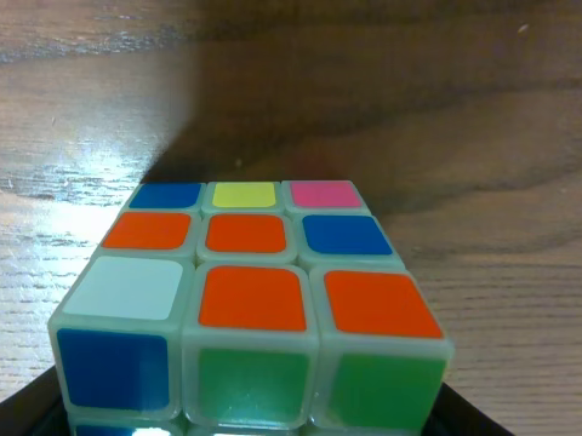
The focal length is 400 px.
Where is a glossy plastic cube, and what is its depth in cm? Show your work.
Position in the image: (250, 340)
Edges: (182, 343), (316, 348)
Apparent span = √((316 − 182)² + (348 − 343)²) = 134 px
Actual span ≈ 1.8 cm
Depth = focal length × actual span / apparent span = 400 × 1.8 / 134 = 5.4 cm
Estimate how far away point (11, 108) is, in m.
0.094
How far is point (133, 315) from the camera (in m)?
0.055
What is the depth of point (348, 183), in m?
0.098
